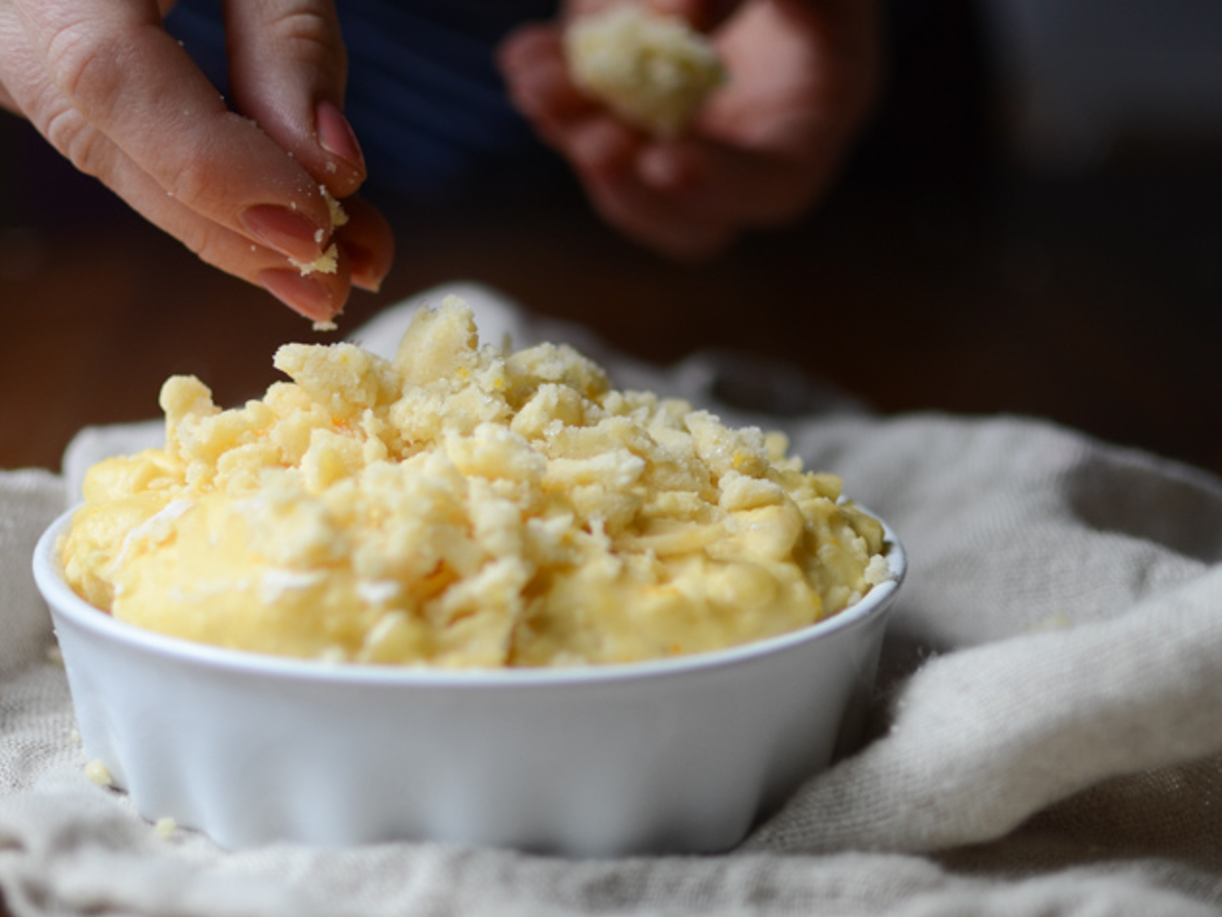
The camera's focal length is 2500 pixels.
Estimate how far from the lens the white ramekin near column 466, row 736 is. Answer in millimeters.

351

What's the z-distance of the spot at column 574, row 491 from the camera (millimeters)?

382

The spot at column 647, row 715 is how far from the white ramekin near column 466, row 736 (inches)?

1.0

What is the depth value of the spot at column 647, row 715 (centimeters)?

35.5

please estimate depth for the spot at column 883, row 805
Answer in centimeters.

36.5

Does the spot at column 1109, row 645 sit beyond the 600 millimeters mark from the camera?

No.

